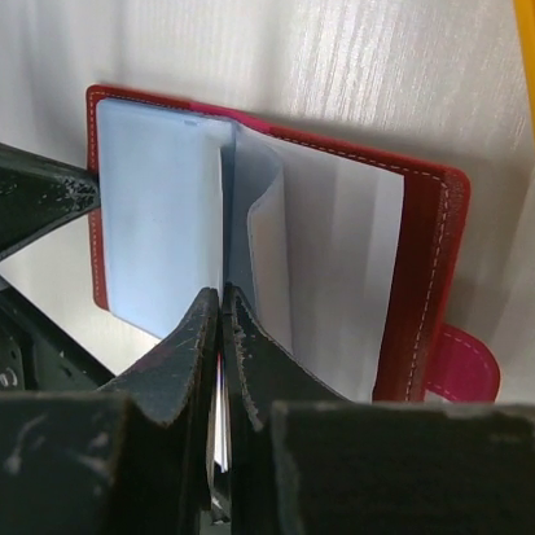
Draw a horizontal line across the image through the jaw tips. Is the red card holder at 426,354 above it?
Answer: No.
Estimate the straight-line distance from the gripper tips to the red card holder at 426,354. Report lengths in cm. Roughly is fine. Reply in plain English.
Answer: The gap between the jaw tips and the red card holder at 426,354 is about 6 cm.
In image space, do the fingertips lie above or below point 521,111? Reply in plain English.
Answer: In the frame, the fingertips are below point 521,111.
